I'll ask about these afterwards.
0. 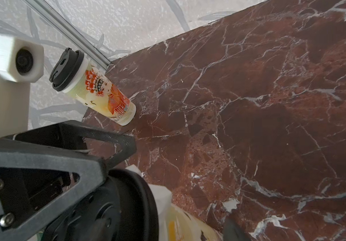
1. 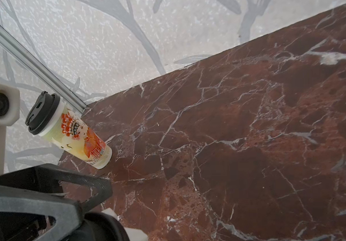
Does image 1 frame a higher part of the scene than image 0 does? Yes.
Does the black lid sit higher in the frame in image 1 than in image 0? No.
